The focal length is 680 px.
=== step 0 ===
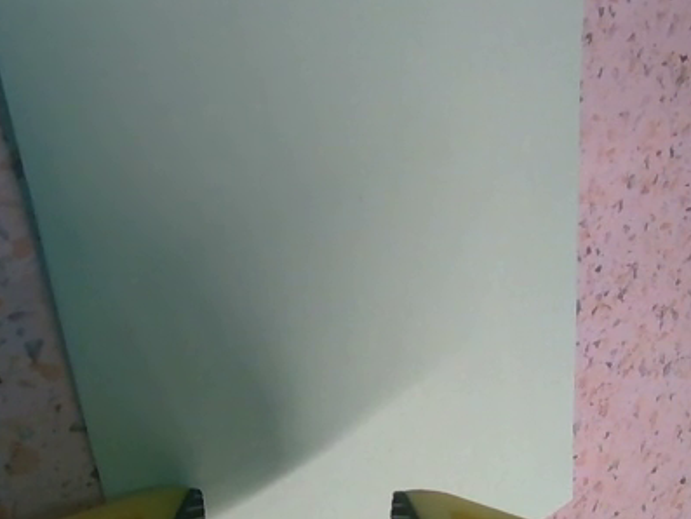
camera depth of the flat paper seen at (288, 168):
0.090 m
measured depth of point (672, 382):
0.169 m
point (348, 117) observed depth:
0.094 m
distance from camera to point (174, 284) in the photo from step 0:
0.083 m
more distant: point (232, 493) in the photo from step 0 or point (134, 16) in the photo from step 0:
point (232, 493) in the photo from step 0
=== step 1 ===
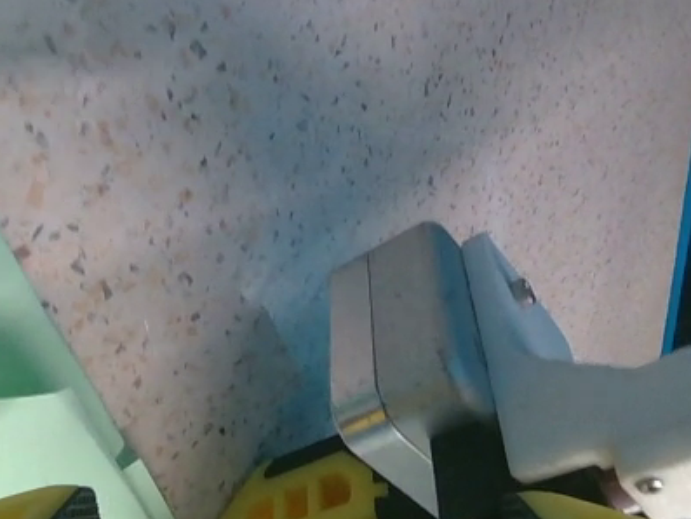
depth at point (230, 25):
0.154 m
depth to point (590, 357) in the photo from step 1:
0.443 m
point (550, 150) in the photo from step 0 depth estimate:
0.122 m
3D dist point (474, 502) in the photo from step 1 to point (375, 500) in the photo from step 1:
0.065 m
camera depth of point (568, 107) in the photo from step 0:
0.123 m
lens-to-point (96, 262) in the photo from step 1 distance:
0.137 m
